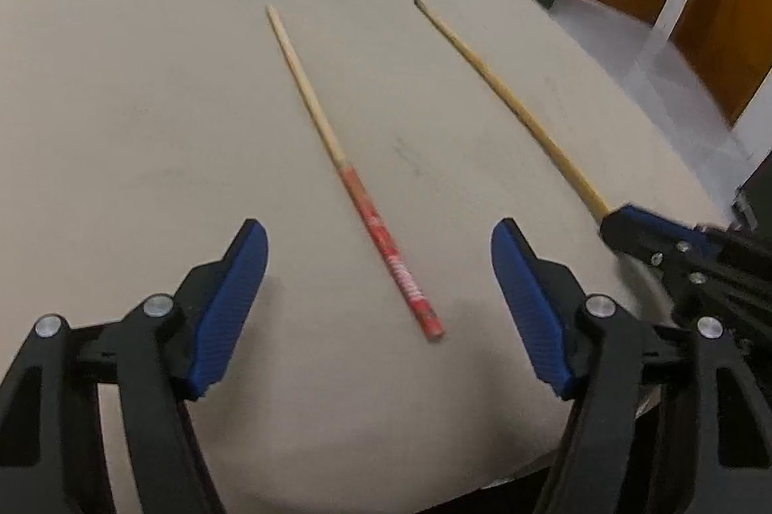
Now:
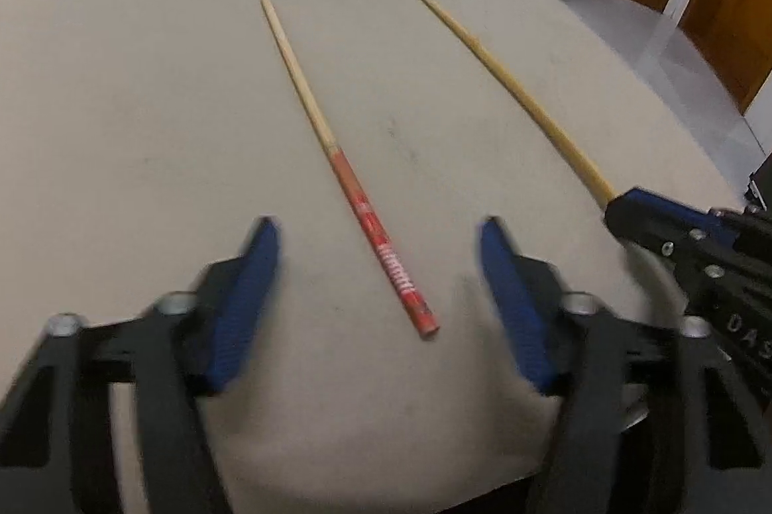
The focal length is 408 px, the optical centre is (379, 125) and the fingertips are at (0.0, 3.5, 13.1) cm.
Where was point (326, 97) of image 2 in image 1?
[336, 113]
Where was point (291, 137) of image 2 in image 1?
[303, 151]
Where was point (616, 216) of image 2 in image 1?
[611, 230]
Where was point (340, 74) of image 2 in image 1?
[349, 91]
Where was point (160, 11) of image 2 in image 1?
[169, 21]
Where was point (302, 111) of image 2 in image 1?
[312, 125]
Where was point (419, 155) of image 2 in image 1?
[425, 172]
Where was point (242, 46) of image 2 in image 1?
[252, 60]
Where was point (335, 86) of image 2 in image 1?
[344, 103]
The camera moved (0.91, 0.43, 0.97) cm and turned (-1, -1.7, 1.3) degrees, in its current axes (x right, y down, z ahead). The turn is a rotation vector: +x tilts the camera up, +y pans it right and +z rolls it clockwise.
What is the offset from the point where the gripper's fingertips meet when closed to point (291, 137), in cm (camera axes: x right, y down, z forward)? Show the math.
Match in image 1: (303, 151)
Lens distortion: small
Corrected for the turn = (303, 151) rotated by (1, 1.7, -1.3) degrees = (316, 145)
Disparity in x = 316 - 291 = 25 px
Pixels from centre = 316 - 379 = -63 px
Depth = (focal length * move right - pixels from centre * move ahead) / disparity = (408 * 0.91 - (-63) * 0.97) / 25 = (371.28 - (-61.11)) / 25 = 432.39 / 25 = 17.3 cm
Right of the camera = (x - centre x) * depth / focal length = (291 - 379) * 17.3 / 408 = -3.7 cm
Down from the camera = (y - centre y) * depth / focal length = (137 - 125) * 17.3 / 408 = 0.5 cm
From the fingertips = (right, down, depth) - fingertips = (-3.7, 0.5, 17.3) - (0.0, 3.5, 13.1) = (-3.7, -3.0, 4.2) cm
Would closing now pinch that exact spot? no
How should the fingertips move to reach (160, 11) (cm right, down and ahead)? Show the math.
Match in image 1: (169, 21)
Lens distortion: too large to triangulate
Depth by eye ≈ 23.4 cm
Right of the camera ≈ -14.5 cm
Down from the camera ≈ -7.5 cm
From the fingertips = (right, down, depth) - fingertips = (-14.5, -7.5, 23.4) - (0.0, 3.5, 13.1) = (-14.5, -11.0, 10.3) cm
Would closing now pinch that exact spot? no
